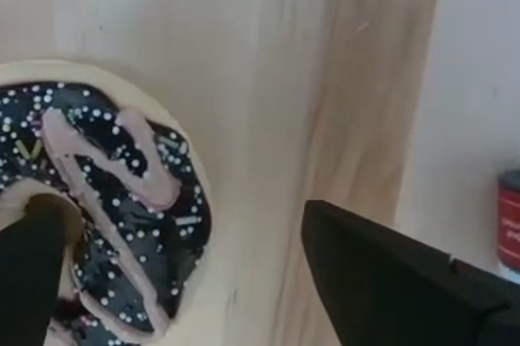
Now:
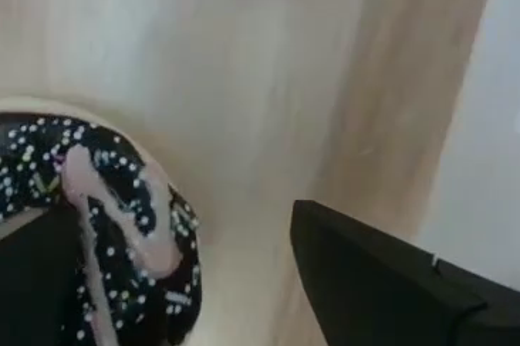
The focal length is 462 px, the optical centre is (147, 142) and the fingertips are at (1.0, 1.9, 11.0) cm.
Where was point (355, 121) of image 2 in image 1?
[348, 0]
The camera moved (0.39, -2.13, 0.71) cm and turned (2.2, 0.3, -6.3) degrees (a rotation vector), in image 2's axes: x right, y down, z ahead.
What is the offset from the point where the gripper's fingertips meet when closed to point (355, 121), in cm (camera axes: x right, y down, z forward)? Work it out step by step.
In image 1: (348, 0)
Lens distortion: small
Without the rotation = (348, 0) rotated by (-2.2, -0.3, 6.3) degrees = (356, 42)
Parallax in y = 42 - 121 = -79 px
Pixels from centre = 42 - 142 = -100 px
Depth = (focal length × move down - pixels from centre × move ahead) / parallax = (462 × (-2.13) - (-100) × 0.71) / (-79) = (-984.06 - (-71)) / (-79) = -913.06 / (-79) = 11.6 cm
Right of the camera = (x - centre x) × depth / focal length = (355 - 147) × 11.6 / 462 = 5.2 cm
Down from the camera = (y - centre y) × depth / focal length = (121 - 142) × 11.6 / 462 = -0.5 cm
From the fingertips = (right, down, depth) - fingertips = (5.2, -0.5, 11.6) - (1.0, 1.9, 11.0) = (4.2, -2.4, 0.6) cm
Between the fingers? no
